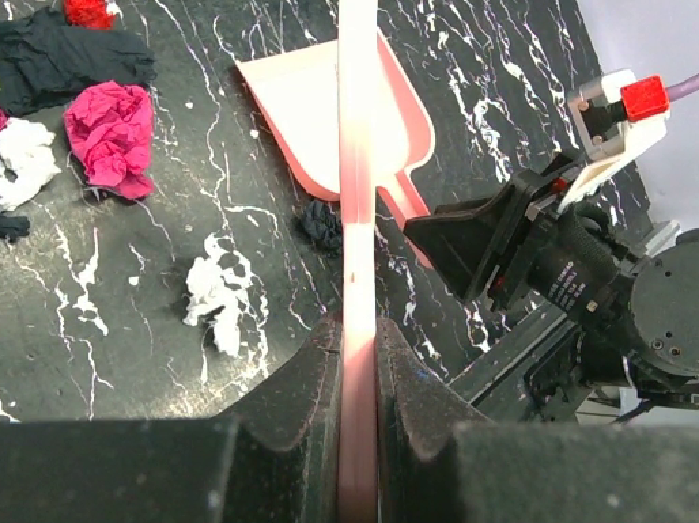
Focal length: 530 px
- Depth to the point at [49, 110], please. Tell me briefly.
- Measured from the camera, the point at [49, 110] is 32.1 cm away.
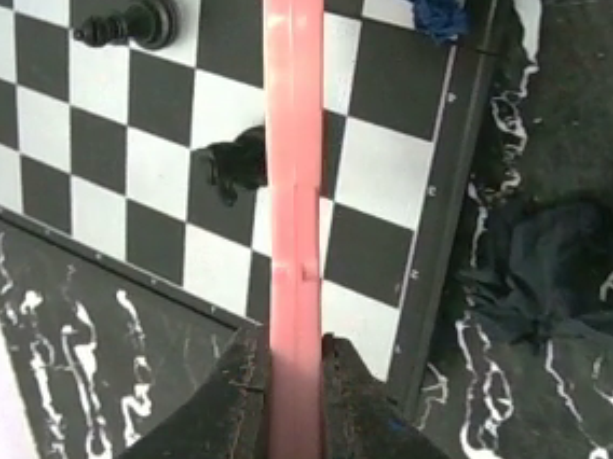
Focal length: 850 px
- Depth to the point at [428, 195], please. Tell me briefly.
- Measured from the camera, the point at [428, 195] is 31.0 cm away.
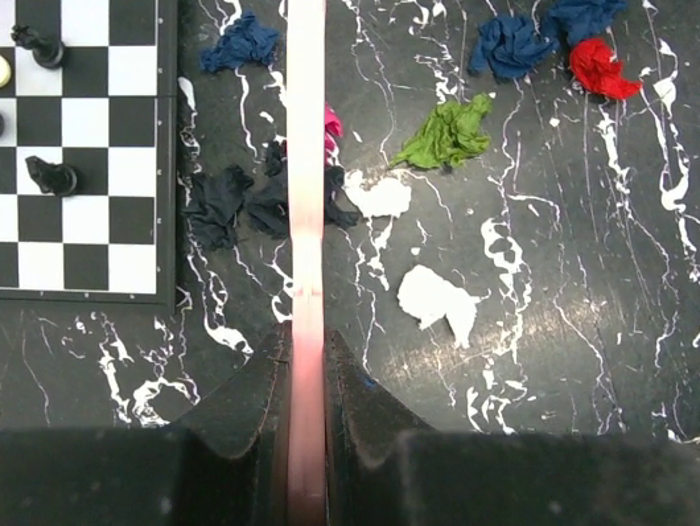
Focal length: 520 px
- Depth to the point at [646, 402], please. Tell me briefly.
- Measured from the camera, the point at [646, 402] is 39.5 cm away.
